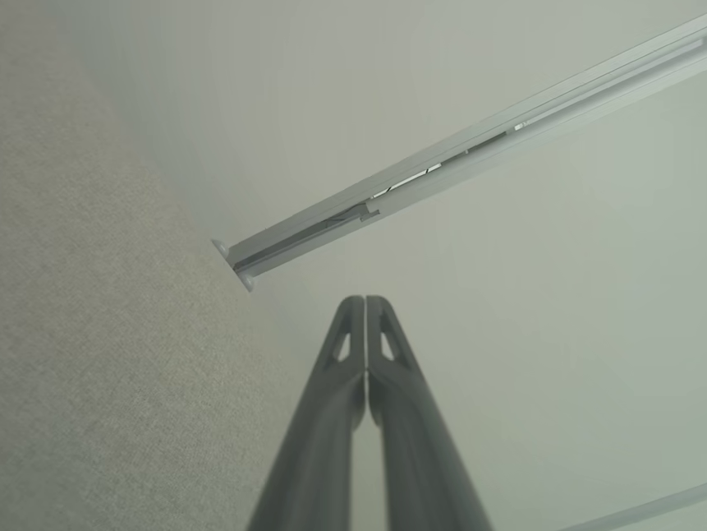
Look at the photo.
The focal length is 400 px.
depth order the point at column 536, row 496 vs the point at column 198, row 187 - farther:
The point at column 536, row 496
measured distance the point at column 544, row 296 to the point at column 335, row 35:
58.0 centimetres
the point at column 198, row 187–the point at column 381, row 103 distance:
31.8 centimetres
